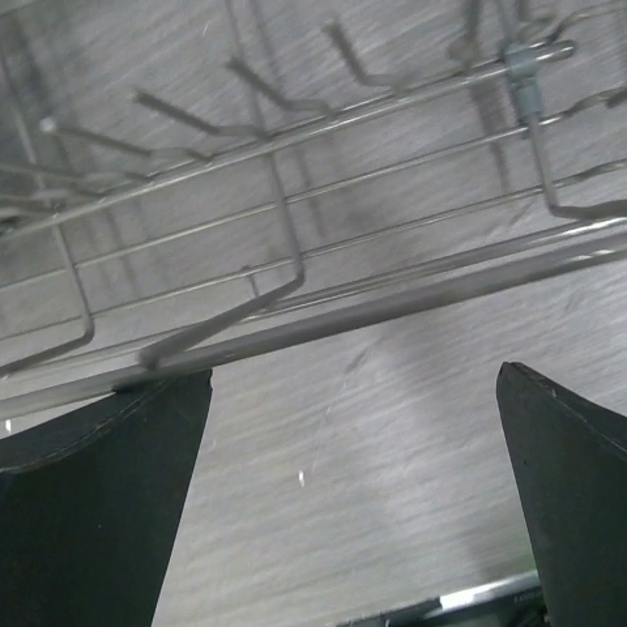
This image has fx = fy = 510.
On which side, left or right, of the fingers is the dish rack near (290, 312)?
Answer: left
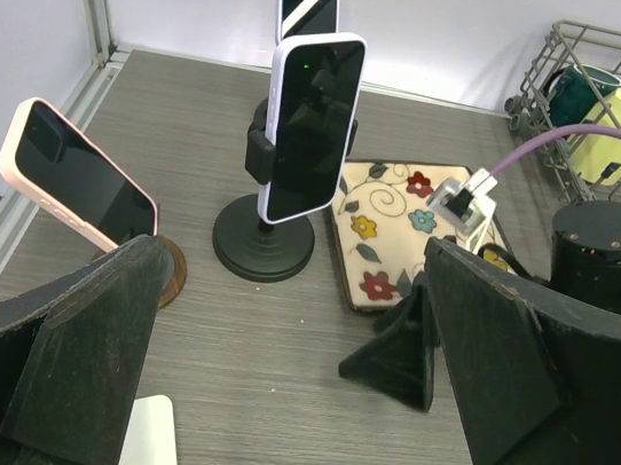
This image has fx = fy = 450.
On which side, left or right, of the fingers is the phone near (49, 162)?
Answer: left
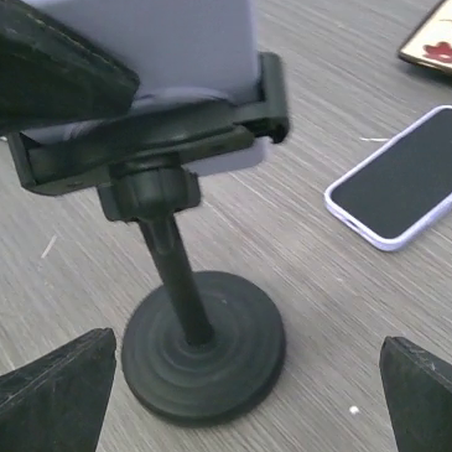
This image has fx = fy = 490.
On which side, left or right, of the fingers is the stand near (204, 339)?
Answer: left
